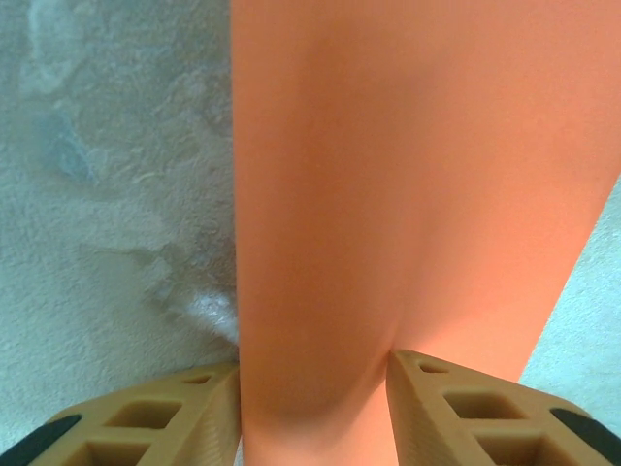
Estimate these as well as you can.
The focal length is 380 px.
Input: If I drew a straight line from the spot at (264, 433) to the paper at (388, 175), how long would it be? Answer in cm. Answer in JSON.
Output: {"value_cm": 7.0}
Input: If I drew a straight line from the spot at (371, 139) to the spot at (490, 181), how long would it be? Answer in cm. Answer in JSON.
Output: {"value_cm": 2.9}
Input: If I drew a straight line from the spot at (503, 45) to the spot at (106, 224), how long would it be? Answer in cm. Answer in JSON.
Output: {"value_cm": 7.4}
